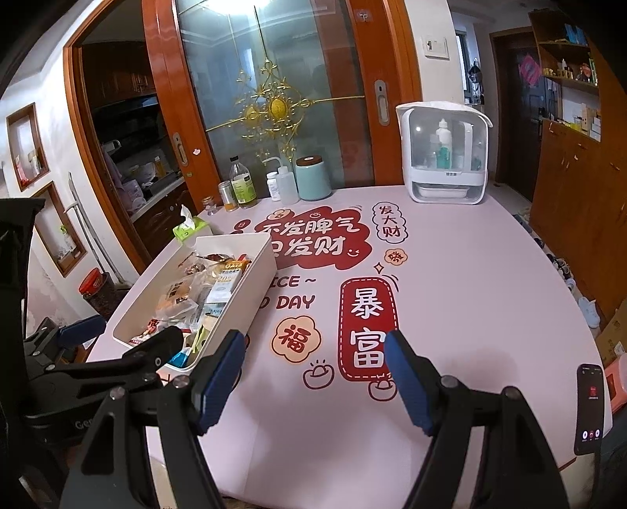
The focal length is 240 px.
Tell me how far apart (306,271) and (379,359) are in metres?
0.22

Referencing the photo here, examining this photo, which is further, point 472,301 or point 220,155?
point 220,155

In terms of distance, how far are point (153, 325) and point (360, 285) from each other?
36.3 centimetres

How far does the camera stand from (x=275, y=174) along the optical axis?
2.270 ft

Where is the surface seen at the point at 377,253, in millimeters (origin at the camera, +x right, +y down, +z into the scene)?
(120, -29, 447)

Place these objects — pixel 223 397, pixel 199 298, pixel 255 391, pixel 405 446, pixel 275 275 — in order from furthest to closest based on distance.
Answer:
pixel 275 275 > pixel 199 298 > pixel 255 391 > pixel 405 446 > pixel 223 397

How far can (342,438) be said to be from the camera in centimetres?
21.3

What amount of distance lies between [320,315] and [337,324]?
3.1cm

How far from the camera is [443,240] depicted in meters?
0.44

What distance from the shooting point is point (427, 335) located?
0.29m

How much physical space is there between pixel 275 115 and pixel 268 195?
281 millimetres

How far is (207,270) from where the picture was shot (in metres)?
0.42

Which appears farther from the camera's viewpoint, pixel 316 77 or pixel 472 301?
pixel 316 77

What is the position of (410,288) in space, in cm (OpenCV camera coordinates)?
(15.4, 3.1, 36.2)

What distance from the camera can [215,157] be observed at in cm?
73.1

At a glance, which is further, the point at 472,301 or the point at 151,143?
the point at 151,143

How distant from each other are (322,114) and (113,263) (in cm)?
145.6

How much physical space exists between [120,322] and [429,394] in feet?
1.44

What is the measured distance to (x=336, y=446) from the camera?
20.8 cm

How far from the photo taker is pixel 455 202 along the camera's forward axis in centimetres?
54.5

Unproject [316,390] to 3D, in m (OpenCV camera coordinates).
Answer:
(0.002, 0.147, 0.265)

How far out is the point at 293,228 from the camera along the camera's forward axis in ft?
1.91

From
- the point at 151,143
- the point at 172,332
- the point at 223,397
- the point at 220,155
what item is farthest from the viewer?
the point at 151,143
